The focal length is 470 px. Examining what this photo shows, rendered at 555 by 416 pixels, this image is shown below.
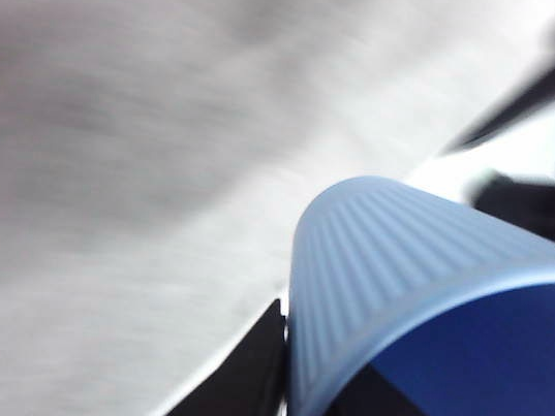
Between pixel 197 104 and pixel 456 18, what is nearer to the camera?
pixel 197 104

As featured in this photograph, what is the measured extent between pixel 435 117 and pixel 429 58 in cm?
4.8

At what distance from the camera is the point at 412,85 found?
348mm

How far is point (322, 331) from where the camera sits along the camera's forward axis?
8.3cm

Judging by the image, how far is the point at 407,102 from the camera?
13.67 inches

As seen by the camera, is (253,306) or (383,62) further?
(383,62)

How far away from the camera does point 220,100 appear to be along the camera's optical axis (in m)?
0.236

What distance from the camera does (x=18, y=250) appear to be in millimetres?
185

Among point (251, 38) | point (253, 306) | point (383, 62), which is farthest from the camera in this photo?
point (383, 62)

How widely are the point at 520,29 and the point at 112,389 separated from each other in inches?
18.61

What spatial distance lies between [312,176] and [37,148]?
155 millimetres

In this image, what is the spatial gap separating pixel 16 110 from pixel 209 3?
100mm

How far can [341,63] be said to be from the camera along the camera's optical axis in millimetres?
291

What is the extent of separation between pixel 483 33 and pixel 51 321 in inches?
15.71

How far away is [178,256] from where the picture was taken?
23.4 cm

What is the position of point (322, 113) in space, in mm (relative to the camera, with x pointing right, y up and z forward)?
(28, 59, 287)

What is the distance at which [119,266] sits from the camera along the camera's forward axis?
21.4 centimetres

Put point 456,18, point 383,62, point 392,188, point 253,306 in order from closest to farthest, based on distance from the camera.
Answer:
point 392,188
point 253,306
point 383,62
point 456,18

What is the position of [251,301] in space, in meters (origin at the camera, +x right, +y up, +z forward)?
(-0.015, -0.054, 0.272)

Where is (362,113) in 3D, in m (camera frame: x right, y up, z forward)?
(0.057, 0.064, 0.313)

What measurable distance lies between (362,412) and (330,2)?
0.254 m

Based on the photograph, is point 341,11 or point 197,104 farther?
point 341,11

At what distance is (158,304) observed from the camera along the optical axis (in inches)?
9.07
